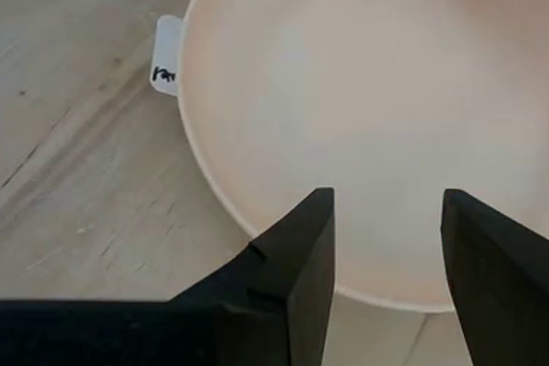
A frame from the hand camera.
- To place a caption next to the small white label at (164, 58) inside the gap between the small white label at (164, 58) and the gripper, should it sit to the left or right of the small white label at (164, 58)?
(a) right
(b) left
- a
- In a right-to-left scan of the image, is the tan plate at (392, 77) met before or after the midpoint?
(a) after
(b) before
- b
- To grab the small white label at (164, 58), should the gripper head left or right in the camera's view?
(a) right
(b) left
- b
